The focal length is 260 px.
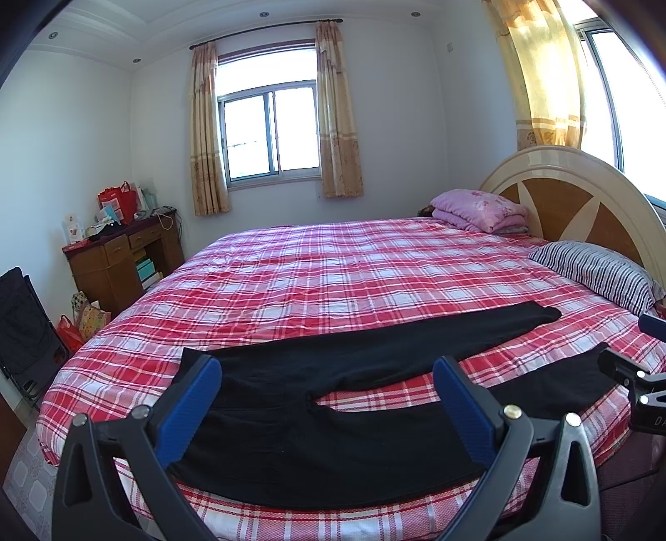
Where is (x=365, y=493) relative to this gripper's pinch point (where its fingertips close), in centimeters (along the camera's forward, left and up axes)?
(8.7, -4.7, -20.8)

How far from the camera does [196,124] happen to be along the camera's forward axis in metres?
1.896

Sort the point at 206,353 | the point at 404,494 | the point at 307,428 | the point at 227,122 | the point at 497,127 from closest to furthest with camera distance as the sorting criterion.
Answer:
1. the point at 404,494
2. the point at 307,428
3. the point at 206,353
4. the point at 497,127
5. the point at 227,122

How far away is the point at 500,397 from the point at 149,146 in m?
3.272

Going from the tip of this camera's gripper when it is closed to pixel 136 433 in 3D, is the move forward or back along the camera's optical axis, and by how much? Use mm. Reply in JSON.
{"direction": "back", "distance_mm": 77}

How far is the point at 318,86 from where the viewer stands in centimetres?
182.4

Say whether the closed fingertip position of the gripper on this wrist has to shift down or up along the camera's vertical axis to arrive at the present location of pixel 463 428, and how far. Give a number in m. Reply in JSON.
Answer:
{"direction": "down", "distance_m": 0.022}

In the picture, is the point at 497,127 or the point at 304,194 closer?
the point at 497,127

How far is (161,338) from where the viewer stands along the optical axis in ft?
1.666

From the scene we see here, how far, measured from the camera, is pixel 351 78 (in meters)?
1.859

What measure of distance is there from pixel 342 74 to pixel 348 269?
2107mm

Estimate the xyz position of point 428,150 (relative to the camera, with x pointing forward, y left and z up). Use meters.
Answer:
(2.139, -1.039, 1.338)

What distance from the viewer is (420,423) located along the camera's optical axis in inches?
11.45

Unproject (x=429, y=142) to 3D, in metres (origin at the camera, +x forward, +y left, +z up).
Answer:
(2.109, -1.044, 1.414)

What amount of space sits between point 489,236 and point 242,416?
1.295 m

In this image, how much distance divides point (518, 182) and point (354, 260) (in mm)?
1270

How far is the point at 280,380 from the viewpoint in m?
0.399

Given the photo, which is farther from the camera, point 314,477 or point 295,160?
point 295,160

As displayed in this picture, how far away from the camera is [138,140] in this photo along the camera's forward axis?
1.961m

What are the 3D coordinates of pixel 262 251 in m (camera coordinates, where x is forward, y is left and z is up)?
(1.115, 0.278, 0.143)

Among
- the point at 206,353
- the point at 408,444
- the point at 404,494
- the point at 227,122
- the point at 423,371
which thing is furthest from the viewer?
the point at 227,122

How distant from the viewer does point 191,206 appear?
7.602 ft

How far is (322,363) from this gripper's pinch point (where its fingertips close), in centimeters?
32.1

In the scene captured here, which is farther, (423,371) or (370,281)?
(370,281)

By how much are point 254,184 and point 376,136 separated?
1.265 metres

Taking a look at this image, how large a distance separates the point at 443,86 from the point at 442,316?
2590 mm

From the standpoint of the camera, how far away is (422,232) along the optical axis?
1.249 meters
